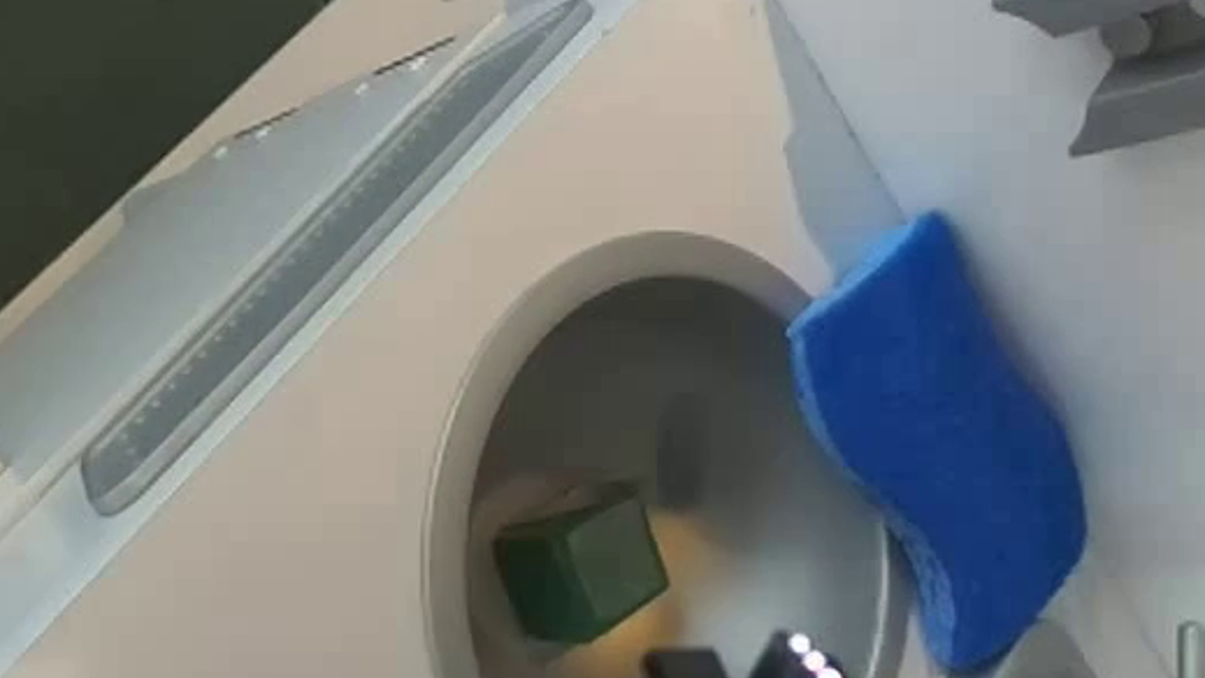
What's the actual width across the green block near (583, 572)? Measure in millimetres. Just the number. 41
